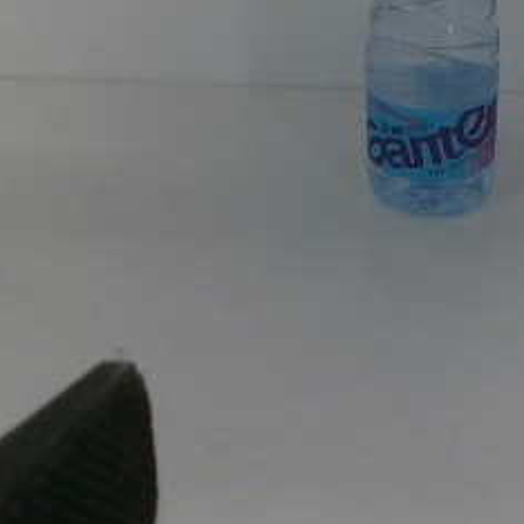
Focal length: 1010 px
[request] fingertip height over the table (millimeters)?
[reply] about 174 mm
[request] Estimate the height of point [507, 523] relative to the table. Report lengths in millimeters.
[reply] about 0 mm
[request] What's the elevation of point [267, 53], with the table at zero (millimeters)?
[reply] about 25 mm
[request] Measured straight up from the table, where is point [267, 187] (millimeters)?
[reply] about 0 mm
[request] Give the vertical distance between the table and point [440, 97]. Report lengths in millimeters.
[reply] about 66 mm
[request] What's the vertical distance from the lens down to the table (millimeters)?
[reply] about 258 mm
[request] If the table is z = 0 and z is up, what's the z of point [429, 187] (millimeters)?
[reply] about 19 mm
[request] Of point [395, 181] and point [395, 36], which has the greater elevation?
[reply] point [395, 36]
